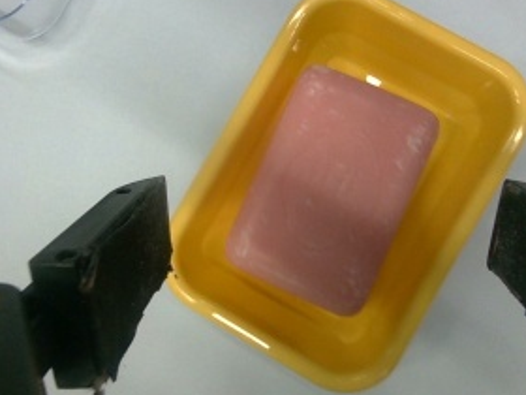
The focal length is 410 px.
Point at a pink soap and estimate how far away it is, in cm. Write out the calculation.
Position in the image: (352, 145)
Endpoints: (288, 290), (377, 86)
Size in the image = √((377 − 288)² + (290 − 86)²) = 223 px
True size ≈ 7.5 cm
Distance = focal length × true size / size in the image = 410 × 7.5 / 223 = 13.8 cm
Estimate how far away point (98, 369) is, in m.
0.068
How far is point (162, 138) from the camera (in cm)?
18.4
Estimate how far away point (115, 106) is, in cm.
18.6
